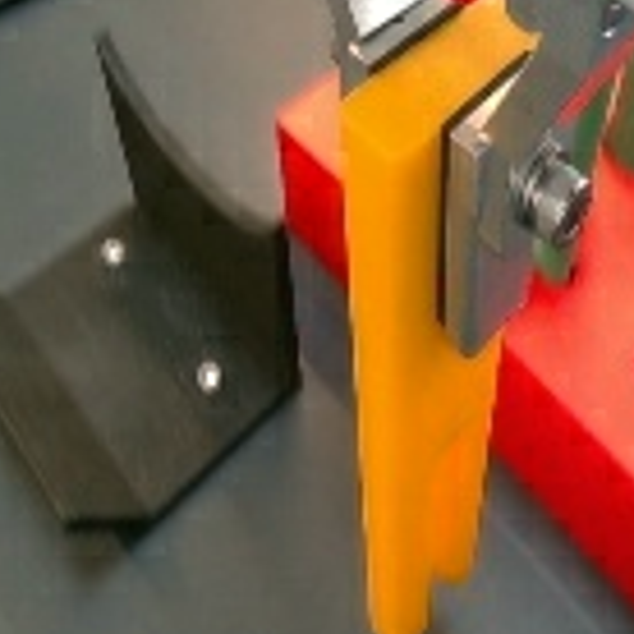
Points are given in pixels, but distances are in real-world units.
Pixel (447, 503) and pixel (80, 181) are 10.4 inches apart.
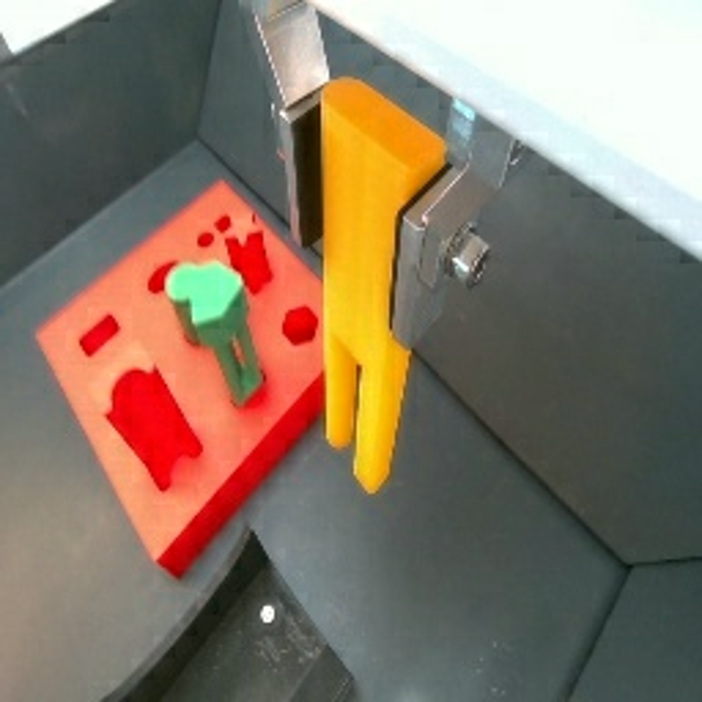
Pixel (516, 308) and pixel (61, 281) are 20.1 inches apart.
